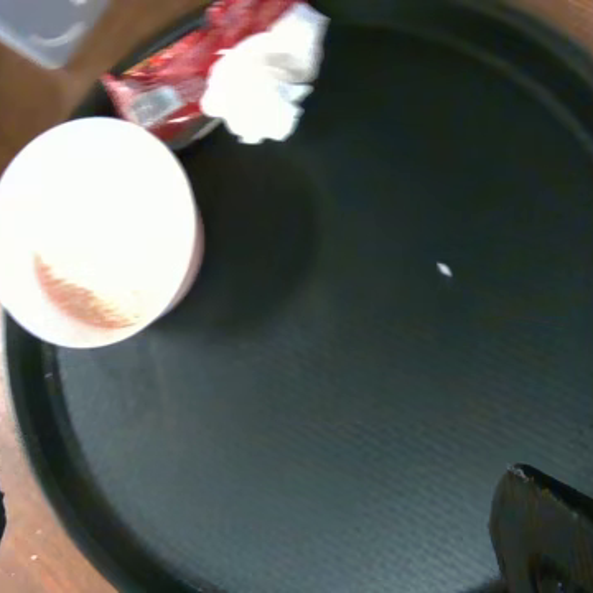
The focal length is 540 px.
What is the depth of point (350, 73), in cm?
29.5
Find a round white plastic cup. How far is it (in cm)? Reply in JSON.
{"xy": [96, 170], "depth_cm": 29.8}
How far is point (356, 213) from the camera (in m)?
0.290
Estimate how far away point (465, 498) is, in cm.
26.6
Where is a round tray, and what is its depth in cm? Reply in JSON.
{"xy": [440, 326], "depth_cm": 27.5}
